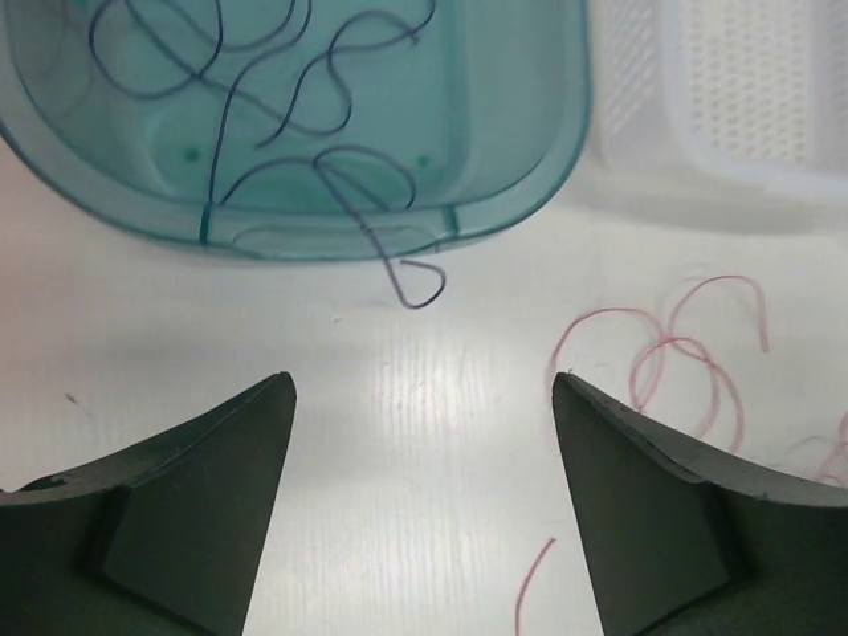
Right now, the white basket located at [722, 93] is three hundred sixty-five millimetres from the gripper tips.
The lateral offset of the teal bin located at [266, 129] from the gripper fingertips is eighty-seven millimetres left.
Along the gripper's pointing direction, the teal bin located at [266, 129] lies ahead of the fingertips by one hundred eighty-two millimetres.
